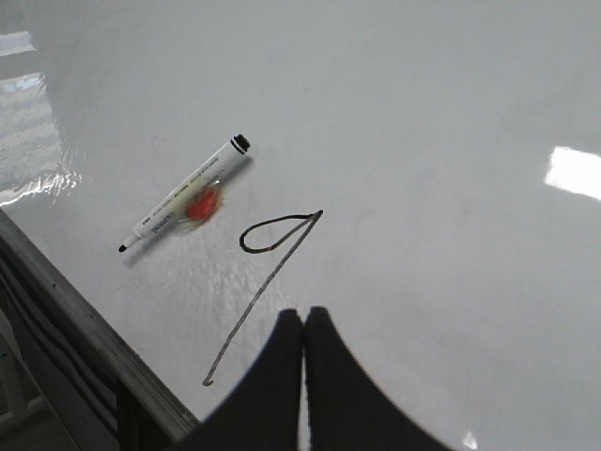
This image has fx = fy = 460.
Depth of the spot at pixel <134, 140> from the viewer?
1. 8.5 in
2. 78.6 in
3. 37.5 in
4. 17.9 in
4
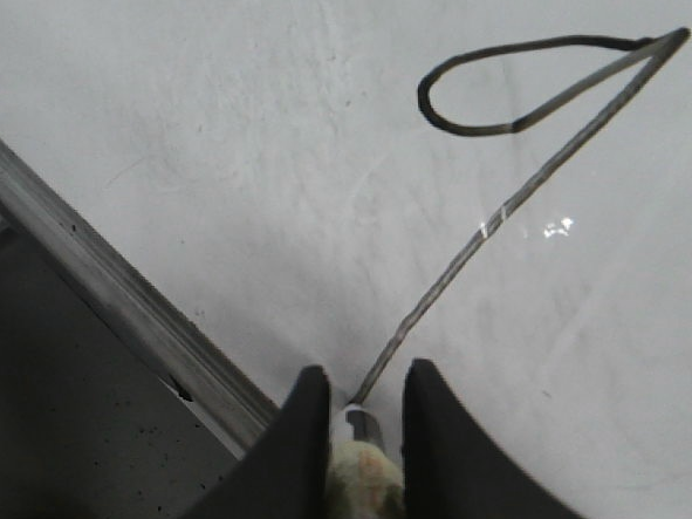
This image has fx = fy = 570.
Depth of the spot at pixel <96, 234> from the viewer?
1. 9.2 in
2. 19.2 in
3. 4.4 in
1
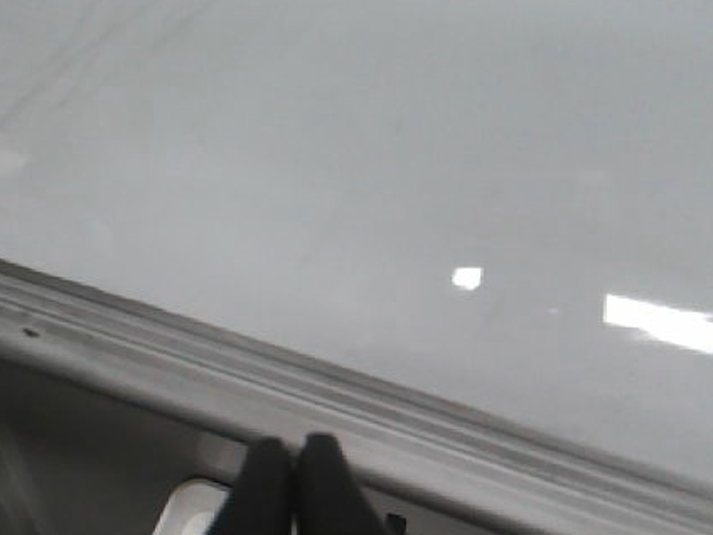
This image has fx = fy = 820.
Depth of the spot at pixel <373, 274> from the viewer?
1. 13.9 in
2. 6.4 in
2
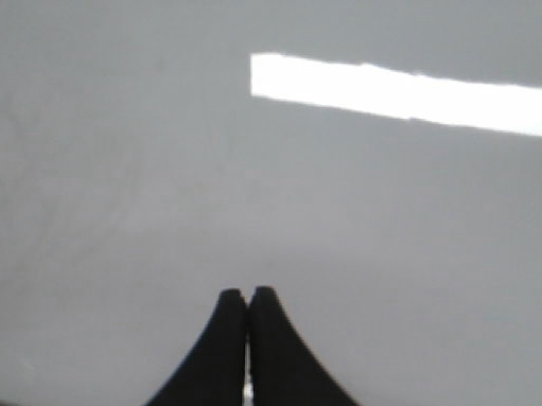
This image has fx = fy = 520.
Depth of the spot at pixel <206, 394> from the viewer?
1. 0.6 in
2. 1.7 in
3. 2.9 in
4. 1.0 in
3
